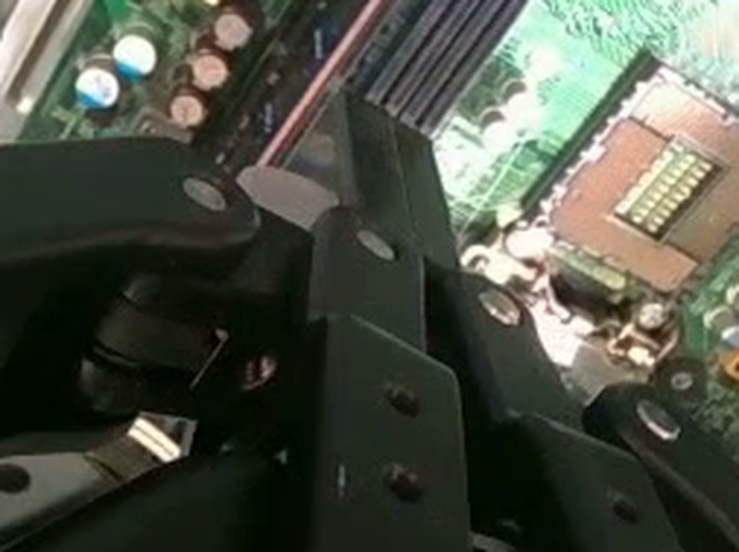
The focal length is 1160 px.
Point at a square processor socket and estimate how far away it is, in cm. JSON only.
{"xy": [682, 170], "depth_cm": 23.5}
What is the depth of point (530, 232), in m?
0.240
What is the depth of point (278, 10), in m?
0.210
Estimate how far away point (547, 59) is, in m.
0.223
